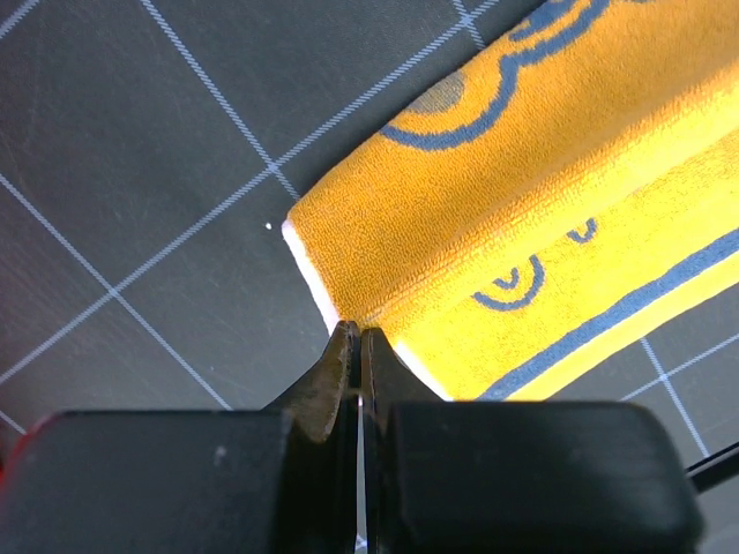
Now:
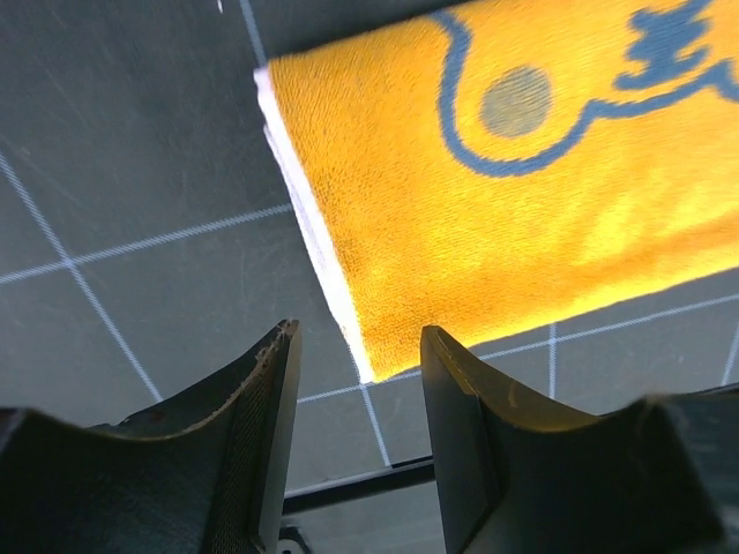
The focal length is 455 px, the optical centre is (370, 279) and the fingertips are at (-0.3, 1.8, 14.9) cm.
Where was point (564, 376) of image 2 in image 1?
[692, 404]
